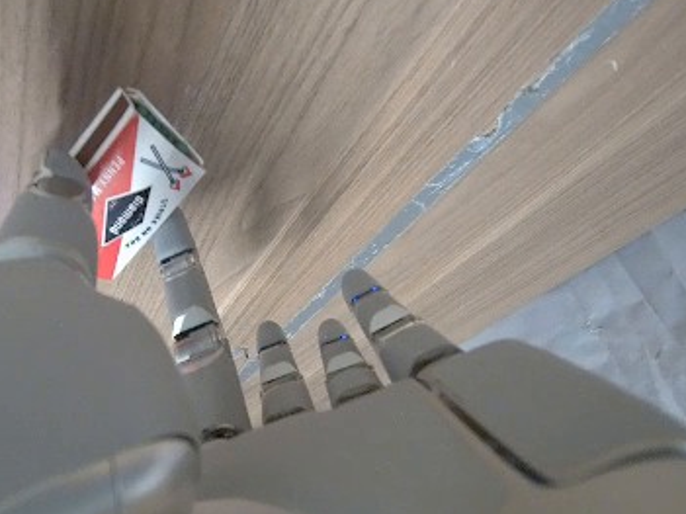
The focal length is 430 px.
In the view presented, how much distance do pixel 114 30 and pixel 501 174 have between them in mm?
226

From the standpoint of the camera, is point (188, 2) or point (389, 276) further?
point (389, 276)

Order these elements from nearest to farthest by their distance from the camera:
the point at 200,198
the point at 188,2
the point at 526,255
1. the point at 188,2
2. the point at 200,198
3. the point at 526,255

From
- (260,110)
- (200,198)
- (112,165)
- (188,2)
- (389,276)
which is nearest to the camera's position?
(112,165)

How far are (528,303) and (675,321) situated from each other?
0.362ft

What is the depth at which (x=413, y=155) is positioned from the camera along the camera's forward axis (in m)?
0.24

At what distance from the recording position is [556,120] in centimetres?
27.0

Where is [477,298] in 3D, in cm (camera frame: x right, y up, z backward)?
(11.7, -3.7, -44.7)

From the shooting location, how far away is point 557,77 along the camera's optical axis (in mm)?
244

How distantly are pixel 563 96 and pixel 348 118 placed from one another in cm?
11.3

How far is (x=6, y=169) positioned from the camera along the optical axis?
0.15 metres

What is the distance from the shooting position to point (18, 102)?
13.3cm

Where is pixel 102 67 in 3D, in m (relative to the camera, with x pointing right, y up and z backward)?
(-0.081, 0.060, -0.139)

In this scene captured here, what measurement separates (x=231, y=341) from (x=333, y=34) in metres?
0.23

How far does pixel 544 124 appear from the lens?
269 millimetres

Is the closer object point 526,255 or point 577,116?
point 577,116

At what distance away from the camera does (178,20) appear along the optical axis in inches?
5.52

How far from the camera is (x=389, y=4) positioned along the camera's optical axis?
6.82 inches

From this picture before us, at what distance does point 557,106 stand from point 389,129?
0.299 ft

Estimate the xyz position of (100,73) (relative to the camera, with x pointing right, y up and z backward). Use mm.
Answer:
(-83, 59, -140)

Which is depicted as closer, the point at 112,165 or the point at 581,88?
the point at 112,165

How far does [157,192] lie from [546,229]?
31.8 centimetres

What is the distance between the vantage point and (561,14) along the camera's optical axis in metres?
0.21
